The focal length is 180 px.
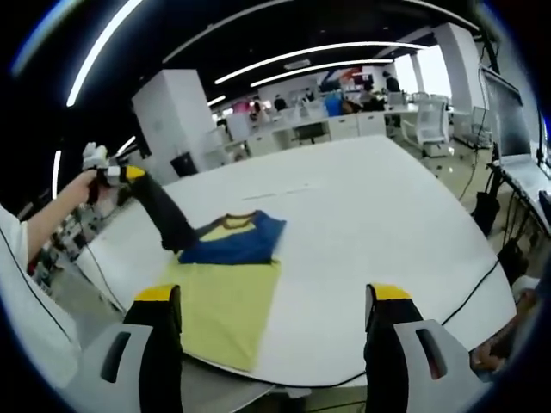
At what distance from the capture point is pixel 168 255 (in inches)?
21.25

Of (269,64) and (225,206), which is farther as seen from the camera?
(269,64)

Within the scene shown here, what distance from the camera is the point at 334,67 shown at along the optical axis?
587.4 cm

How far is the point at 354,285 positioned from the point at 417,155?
2.907 metres

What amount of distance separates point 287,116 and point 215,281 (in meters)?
2.399

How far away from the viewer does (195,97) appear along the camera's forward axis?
287.7 centimetres

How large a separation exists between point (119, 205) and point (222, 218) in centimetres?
746.2

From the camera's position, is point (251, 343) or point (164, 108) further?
point (164, 108)

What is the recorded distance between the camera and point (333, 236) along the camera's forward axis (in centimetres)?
40.5

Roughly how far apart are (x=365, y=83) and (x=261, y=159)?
15.572ft

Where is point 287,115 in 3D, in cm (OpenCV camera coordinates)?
(21.6, -126.0, 228.4)

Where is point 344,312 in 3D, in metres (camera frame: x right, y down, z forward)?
(0.117, 0.170, 0.243)

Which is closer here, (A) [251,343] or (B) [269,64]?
(A) [251,343]

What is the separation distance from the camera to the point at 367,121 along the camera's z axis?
1.973m

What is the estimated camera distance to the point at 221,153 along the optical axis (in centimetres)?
335.8

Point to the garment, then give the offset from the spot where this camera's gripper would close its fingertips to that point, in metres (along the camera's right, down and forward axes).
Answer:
(228, 284), offset (-0.108, 0.116, 0.245)

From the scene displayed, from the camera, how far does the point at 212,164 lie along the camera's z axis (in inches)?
126.62

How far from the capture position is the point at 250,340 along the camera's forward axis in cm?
24.6
